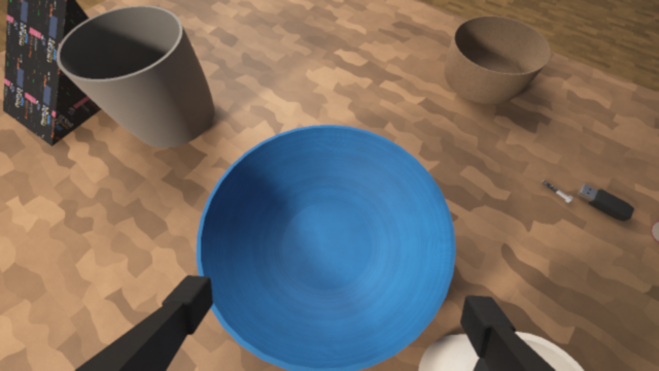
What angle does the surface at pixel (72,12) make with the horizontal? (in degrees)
90°.

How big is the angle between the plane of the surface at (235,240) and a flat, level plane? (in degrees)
50°.

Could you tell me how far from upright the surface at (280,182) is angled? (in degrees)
46°.

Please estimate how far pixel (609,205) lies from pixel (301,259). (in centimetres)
27.7 cm.

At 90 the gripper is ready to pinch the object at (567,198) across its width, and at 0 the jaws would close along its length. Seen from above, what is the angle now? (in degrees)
45°.

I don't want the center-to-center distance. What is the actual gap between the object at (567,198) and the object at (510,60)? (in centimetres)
10.2 cm.

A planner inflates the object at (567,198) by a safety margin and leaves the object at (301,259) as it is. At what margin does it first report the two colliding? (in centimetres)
13.2 cm.

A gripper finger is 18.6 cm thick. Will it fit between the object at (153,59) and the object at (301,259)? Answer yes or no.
No.

